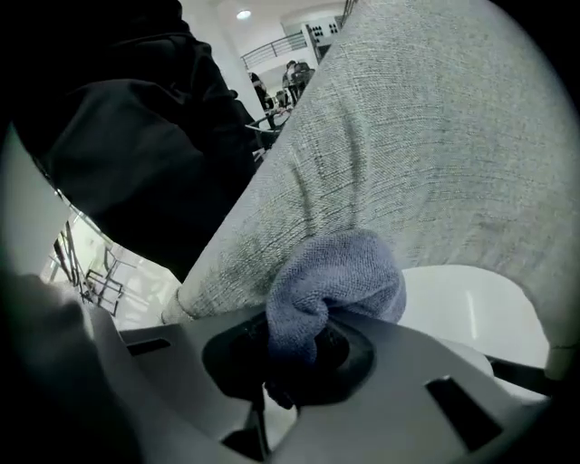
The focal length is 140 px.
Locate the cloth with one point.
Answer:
(337,271)

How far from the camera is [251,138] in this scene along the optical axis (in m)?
1.396

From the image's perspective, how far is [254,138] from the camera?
138.5cm

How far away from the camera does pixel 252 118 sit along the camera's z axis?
56.58 inches

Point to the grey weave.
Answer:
[426,136]
